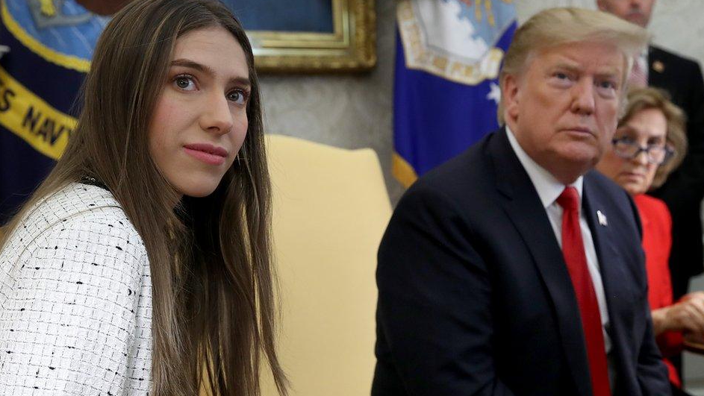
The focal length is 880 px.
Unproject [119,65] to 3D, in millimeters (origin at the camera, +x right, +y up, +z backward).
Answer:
(-333, 191, -1259)

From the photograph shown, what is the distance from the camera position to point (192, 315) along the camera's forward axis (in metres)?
1.50

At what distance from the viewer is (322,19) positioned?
415cm

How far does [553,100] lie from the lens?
6.89 ft

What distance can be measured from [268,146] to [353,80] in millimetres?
2210

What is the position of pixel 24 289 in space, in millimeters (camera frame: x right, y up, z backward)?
(-397, -111, -1062)

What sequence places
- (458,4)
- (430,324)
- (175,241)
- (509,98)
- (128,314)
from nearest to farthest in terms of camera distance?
(128,314), (175,241), (430,324), (509,98), (458,4)

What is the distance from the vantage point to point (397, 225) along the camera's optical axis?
1946mm

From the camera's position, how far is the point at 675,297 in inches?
165

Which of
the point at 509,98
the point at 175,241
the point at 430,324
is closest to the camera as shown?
the point at 175,241

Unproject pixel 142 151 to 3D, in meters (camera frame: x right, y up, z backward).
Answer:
(-0.30, 0.07, -1.25)

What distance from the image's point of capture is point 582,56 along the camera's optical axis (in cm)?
210

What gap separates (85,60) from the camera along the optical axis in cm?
325

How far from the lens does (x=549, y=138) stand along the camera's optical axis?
207cm

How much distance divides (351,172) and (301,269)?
0.33 m

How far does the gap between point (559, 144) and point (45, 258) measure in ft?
4.35

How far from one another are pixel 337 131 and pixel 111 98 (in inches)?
121

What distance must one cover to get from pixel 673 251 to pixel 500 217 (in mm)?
2565

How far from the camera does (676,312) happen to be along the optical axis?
2.54 m

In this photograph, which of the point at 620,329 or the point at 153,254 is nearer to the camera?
the point at 153,254

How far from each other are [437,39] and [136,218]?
2.91 meters

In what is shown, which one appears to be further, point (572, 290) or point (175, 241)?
point (572, 290)
